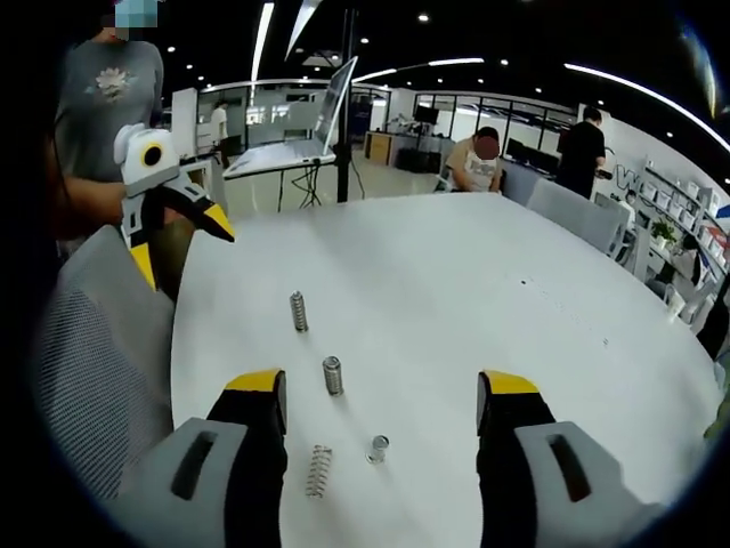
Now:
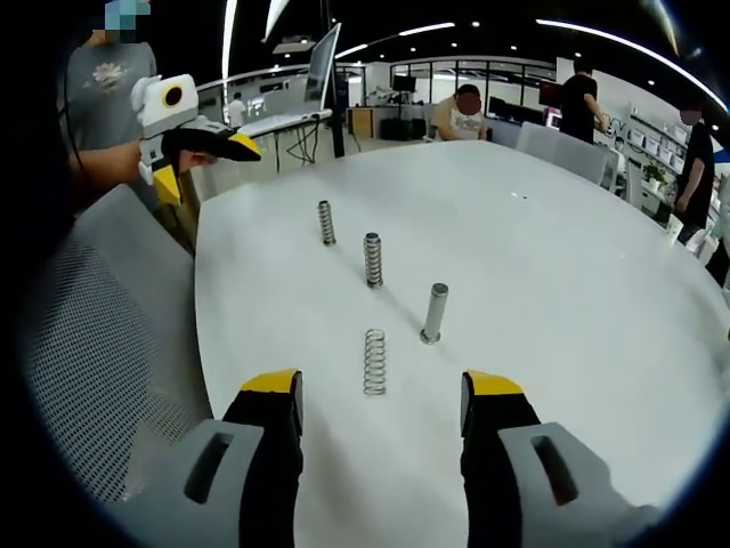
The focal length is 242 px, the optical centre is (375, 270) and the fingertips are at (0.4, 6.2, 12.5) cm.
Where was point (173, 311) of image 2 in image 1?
[152, 361]
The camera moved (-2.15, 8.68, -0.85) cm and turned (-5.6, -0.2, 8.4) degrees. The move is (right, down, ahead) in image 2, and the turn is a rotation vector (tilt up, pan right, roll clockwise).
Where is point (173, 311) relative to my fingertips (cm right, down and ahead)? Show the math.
In image 1: (152, 361)
Lens distortion: too large to triangulate
Depth ≈ 20.5 cm
Right of the camera ≈ -23.3 cm
Down from the camera ≈ 4.8 cm
Offset = (right, down, depth) − fingertips = (-23.3, 4.8, 20.5) − (0.4, 6.2, 12.5) = (-23.7, -1.4, 8.0) cm
Between the fingers? no
